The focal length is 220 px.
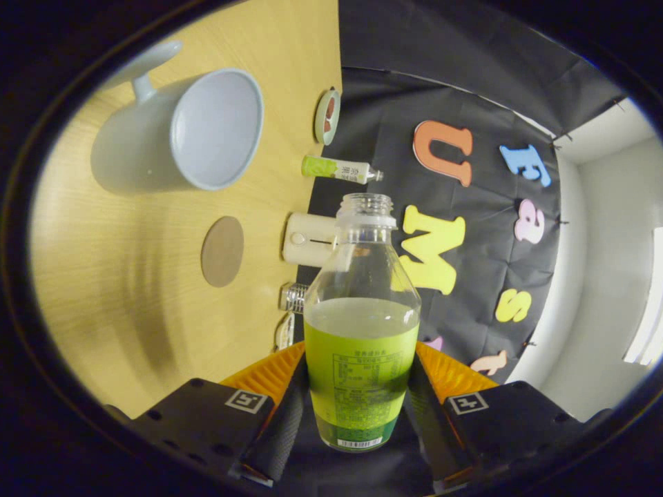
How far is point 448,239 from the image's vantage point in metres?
0.836

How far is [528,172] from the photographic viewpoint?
756mm

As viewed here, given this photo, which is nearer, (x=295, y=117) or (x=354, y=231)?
(x=354, y=231)

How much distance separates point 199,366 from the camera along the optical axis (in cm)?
22.6

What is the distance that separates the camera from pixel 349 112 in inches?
30.70

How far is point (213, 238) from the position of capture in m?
0.269

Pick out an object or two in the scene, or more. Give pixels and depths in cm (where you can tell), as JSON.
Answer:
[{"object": "round brown coaster", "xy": [223, 251], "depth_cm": 30.6}, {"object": "bottle", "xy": [362, 332], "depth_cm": 8.9}, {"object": "white cup", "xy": [188, 134]}]

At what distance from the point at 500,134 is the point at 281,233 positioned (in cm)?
120.0

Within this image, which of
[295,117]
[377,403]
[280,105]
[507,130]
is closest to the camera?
[377,403]

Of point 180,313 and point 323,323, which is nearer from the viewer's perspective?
point 323,323

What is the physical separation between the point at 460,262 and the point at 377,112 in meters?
0.845

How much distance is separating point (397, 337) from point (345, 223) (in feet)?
0.223

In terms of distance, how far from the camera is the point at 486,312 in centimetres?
83.7

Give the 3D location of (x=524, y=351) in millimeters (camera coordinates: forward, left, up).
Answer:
(820, -1160, -740)

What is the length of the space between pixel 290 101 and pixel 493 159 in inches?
38.29

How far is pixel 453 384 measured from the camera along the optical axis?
71mm

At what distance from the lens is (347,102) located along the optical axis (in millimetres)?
777

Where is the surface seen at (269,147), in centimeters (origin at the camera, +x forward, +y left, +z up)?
(37.4, 12.5, 22.1)
